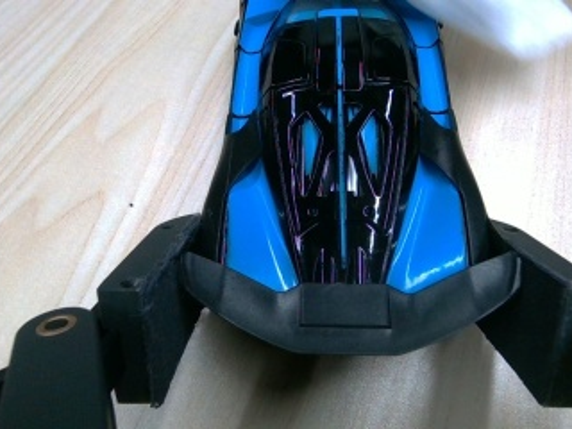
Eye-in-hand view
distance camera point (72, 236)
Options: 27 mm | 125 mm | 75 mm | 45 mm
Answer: 125 mm
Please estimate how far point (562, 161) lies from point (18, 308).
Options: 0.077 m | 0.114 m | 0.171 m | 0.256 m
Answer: 0.171 m
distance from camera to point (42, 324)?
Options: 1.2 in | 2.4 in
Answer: 2.4 in
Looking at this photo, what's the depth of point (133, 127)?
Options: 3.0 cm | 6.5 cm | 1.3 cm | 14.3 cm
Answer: 14.3 cm
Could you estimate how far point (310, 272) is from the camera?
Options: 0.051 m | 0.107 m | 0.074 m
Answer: 0.074 m
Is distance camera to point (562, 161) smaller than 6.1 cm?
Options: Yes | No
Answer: No
